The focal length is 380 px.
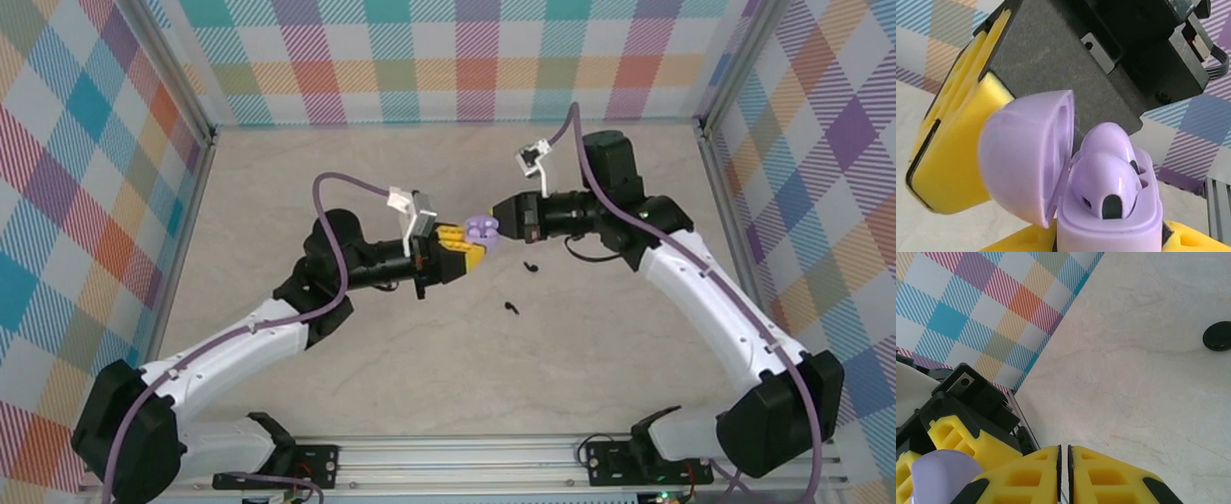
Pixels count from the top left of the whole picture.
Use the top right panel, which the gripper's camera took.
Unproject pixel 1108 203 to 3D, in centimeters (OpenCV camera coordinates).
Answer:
(0.8, 1.3, 6.4)

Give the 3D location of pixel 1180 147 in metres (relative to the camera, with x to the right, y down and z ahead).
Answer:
(0.229, 0.041, 0.716)

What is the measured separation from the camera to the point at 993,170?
2.68 inches

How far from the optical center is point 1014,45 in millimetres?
101

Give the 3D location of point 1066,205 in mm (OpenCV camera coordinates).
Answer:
(1, 14, 69)

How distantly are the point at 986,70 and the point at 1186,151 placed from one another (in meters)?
0.674

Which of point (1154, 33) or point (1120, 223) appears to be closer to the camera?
point (1120, 223)

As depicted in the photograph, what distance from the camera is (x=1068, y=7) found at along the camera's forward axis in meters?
0.128

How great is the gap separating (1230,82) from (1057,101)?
0.640 metres

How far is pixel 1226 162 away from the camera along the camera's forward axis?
2.304 ft

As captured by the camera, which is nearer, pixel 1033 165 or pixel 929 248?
pixel 1033 165

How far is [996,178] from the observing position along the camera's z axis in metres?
0.068

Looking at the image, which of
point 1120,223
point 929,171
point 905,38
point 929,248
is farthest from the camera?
point 905,38

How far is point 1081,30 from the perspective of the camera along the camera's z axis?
12.7 centimetres

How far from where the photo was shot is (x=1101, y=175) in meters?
0.064

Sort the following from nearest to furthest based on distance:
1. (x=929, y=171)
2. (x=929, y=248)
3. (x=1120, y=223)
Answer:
(x=1120, y=223)
(x=929, y=171)
(x=929, y=248)

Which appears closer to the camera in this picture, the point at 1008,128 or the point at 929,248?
the point at 1008,128

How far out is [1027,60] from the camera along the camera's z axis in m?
0.103

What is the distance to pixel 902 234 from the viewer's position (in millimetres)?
458

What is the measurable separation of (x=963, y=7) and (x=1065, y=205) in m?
0.732

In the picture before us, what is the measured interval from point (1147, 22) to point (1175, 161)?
64.8 cm
